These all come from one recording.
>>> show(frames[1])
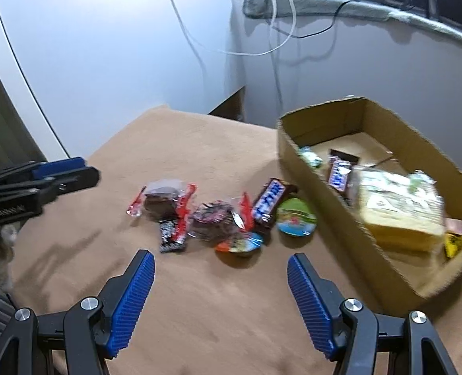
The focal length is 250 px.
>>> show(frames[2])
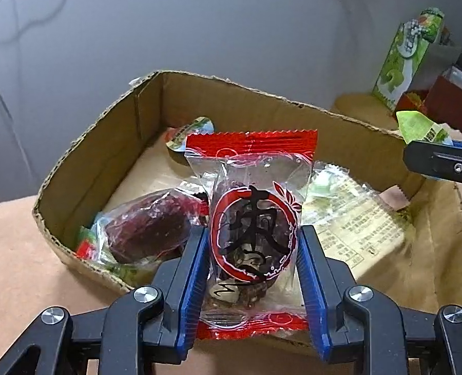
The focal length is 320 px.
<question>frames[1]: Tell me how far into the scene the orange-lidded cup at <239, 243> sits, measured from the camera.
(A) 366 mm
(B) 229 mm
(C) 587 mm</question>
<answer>(B) 229 mm</answer>
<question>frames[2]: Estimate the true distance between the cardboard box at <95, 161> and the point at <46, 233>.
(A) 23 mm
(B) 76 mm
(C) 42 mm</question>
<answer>(B) 76 mm</answer>
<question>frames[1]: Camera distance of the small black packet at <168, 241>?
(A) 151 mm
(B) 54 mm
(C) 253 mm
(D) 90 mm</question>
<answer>(C) 253 mm</answer>
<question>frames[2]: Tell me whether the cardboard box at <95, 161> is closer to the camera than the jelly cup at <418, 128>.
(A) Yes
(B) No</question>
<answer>(B) No</answer>
